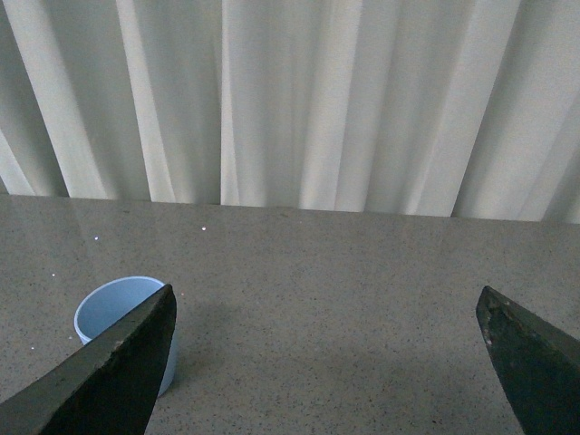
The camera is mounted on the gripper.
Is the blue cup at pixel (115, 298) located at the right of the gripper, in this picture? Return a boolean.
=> false
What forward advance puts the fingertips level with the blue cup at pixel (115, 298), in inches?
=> around 7.2 inches
